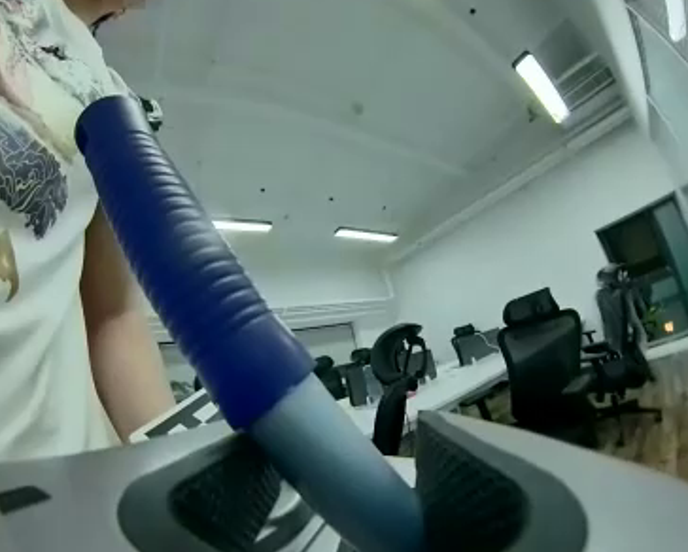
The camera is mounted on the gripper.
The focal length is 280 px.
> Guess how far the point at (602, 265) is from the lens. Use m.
roughly 3.017 meters
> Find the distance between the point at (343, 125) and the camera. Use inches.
roughly 120.7 inches
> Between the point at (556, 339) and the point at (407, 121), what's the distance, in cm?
roughly 294.5 centimeters
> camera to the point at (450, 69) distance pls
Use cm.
roughly 259.4 centimeters
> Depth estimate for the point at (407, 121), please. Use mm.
roughly 3209 millimeters
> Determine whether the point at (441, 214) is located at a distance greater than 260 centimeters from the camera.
yes
